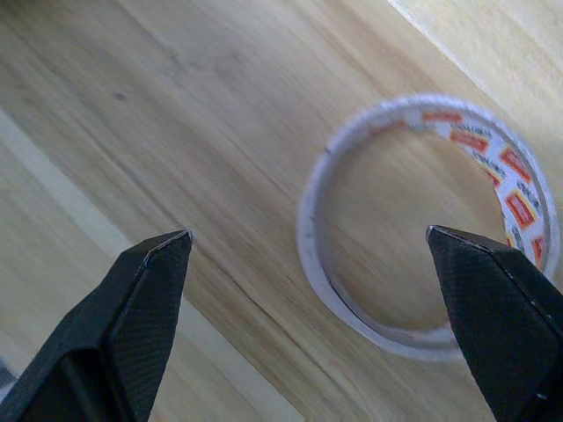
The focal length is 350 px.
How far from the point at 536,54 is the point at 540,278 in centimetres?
12.3

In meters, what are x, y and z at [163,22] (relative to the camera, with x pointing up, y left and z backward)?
(0.071, 0.044, -0.131)

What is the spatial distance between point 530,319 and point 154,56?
0.137 metres

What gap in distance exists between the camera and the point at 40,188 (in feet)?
0.394

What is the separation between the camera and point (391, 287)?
0.124 metres

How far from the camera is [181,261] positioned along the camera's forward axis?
0.311 feet

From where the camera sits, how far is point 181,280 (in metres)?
0.095

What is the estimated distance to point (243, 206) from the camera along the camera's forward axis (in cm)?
12.6

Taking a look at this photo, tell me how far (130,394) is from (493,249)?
0.079 m

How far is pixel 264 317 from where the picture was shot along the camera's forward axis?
121mm

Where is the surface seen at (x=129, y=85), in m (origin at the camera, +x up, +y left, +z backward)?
(0.045, 0.055, -0.127)

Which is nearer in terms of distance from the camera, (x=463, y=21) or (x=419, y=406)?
(x=419, y=406)

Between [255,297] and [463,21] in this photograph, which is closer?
[255,297]

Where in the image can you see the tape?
[522,204]

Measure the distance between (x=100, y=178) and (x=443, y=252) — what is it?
0.377 feet

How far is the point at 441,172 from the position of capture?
13.3 centimetres

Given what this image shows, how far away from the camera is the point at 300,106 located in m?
0.132
